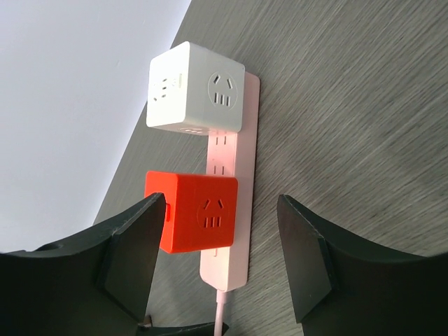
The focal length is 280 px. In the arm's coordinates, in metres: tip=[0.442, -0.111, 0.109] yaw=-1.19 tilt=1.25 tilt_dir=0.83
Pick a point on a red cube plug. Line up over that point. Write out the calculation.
Red cube plug: pixel (199, 212)
Spot straight below the gripper: (318, 203)
Offset right in the image ≈ -0.061 m
Offset up in the image ≈ -0.007 m
Image right, in the arm's axes = (cos(yaw), sin(yaw)) = (cos(-1.19), sin(-1.19)) = (0.372, -0.928)
Image up, in the arm's axes = (-sin(yaw), cos(yaw)) = (0.928, 0.372)
Move = offset right × image right + offset up × image up = -0.061 × (0.372, -0.928) + (-0.007) × (0.928, 0.372) = (-0.029, 0.054) m
New position = tip + move = (0.442, -0.111) + (-0.029, 0.054) = (0.413, -0.057) m
Length of the move = √((-0.029)² + 0.054²) = 0.061 m
Lined up before moving (within 0.02 m)? 0.061 ≥ 0.02, so no
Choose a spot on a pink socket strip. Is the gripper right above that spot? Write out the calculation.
Pink socket strip: pixel (229, 262)
Spot straight below the gripper: (318, 203)
Offset right in the image ≈ -0.077 m
Offset up in the image ≈ -0.051 m
Image right, in the arm's axes = (cos(yaw), sin(yaw)) = (cos(-1.19), sin(-1.19)) = (0.372, -0.928)
Image up, in the arm's axes = (-sin(yaw), cos(yaw)) = (0.928, 0.372)
Move = offset right × image right + offset up × image up = -0.077 × (0.372, -0.928) + (-0.051) × (0.928, 0.372) = (-0.076, 0.052) m
New position = tip + move = (0.442, -0.111) + (-0.076, 0.052) = (0.366, -0.059) m
Length of the move = √((-0.076)² + 0.052²) = 0.092 m
Lined up (within 0.02 m)? 0.092 ≥ 0.02, so no
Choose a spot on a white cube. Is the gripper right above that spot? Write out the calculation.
White cube: pixel (196, 87)
Spot straight below the gripper: (318, 203)
Offset right in the image ≈ -0.039 m
Offset up in the image ≈ 0.081 m
Image right, in the arm's axes = (cos(yaw), sin(yaw)) = (cos(-1.19), sin(-1.19)) = (0.372, -0.928)
Image up, in the arm's axes = (-sin(yaw), cos(yaw)) = (0.928, 0.372)
Move = offset right × image right + offset up × image up = -0.039 × (0.372, -0.928) + 0.081 × (0.928, 0.372) = (0.061, 0.066) m
New position = tip + move = (0.442, -0.111) + (0.061, 0.066) = (0.503, -0.045) m
Length of the move = √(0.061² + 0.066²) = 0.090 m
Lined up (within 0.02 m)? 0.090 ≥ 0.02, so no
